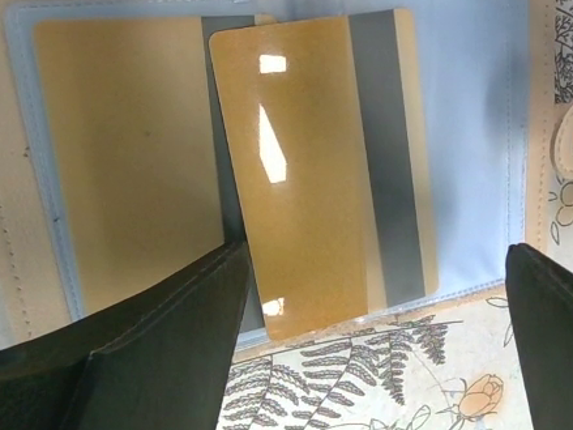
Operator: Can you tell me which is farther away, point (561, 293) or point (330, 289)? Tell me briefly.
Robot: Point (330, 289) is further.
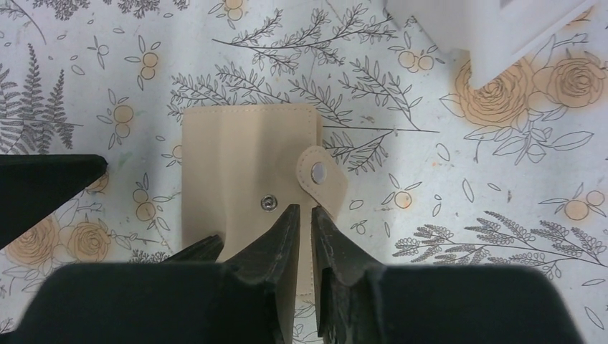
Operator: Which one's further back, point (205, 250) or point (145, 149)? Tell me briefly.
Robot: Point (145, 149) is the more distant one.
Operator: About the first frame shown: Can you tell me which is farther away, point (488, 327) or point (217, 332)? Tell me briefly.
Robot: I'd go with point (488, 327).
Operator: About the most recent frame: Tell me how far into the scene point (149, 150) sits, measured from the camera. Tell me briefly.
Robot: It's about 186 millimeters away.
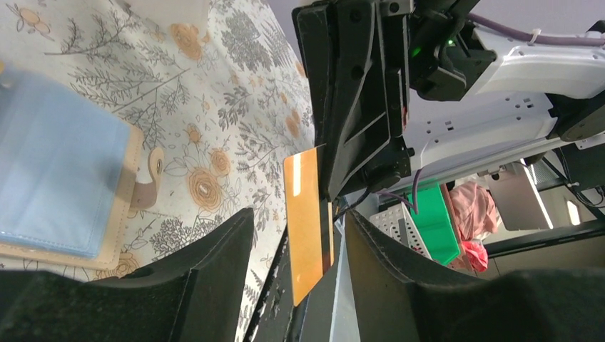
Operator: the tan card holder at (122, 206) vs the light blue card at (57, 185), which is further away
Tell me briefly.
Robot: That would be the tan card holder.
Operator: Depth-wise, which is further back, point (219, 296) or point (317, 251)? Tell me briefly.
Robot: I think point (317, 251).
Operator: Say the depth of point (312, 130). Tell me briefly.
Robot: Point (312, 130) sits about 597 millimeters away.
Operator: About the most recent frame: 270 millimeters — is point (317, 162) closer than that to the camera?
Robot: Yes.
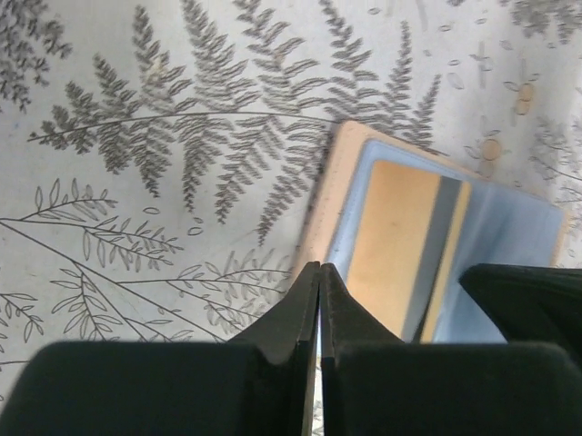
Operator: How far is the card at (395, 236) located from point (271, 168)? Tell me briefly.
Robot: Roughly 65 millimeters.
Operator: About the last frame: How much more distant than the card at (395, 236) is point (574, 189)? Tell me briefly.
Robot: Just about 43 millimeters.
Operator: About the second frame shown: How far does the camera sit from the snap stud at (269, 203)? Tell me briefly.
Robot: The depth is 166 millimeters.
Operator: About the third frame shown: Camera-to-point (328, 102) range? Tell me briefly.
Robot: 197 millimeters, roughly.
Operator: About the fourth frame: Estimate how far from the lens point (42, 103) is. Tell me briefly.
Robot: Maybe 128 millimeters.
